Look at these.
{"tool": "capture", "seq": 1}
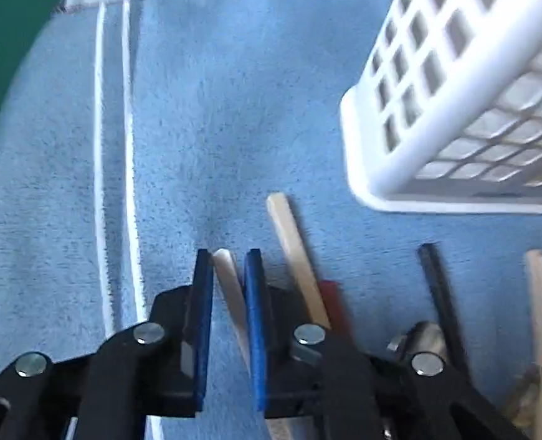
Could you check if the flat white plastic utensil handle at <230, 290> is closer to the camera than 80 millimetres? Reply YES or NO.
NO.
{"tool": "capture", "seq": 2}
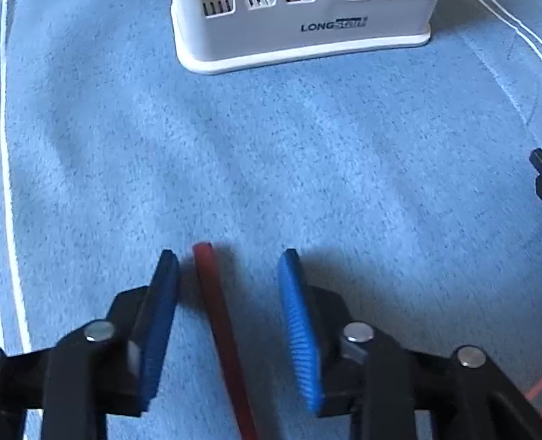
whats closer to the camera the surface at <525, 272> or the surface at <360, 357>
The surface at <360, 357>.
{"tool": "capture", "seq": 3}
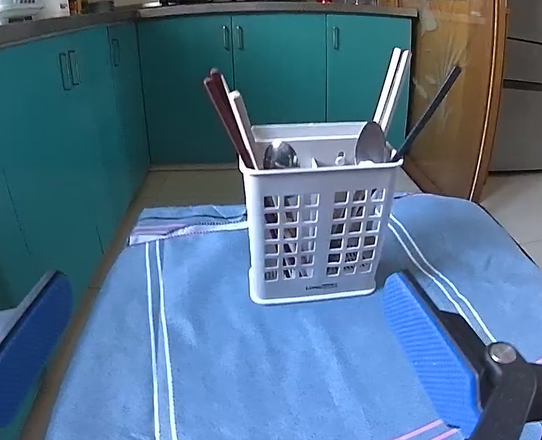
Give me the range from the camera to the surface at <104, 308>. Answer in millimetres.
Around 378 millimetres.
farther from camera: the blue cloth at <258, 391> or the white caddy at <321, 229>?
The white caddy.
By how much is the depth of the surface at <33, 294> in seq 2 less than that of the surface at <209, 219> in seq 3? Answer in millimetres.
411 millimetres.
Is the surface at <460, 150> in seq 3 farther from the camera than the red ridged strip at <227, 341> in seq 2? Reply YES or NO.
YES.
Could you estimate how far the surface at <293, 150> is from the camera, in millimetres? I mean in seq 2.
Around 154 millimetres.
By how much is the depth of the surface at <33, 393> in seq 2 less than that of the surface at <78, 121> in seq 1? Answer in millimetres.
79 millimetres.
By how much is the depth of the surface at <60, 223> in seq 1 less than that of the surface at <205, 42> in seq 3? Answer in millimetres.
1388 millimetres.
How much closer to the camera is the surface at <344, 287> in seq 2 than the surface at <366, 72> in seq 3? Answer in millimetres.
1517 millimetres.
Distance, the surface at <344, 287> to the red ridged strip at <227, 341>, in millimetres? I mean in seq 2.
Around 44 millimetres.
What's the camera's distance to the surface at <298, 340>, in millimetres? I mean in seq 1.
Around 84 millimetres.
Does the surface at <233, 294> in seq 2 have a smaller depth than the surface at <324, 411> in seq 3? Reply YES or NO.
YES.
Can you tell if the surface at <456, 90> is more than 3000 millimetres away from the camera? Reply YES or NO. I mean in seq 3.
NO.
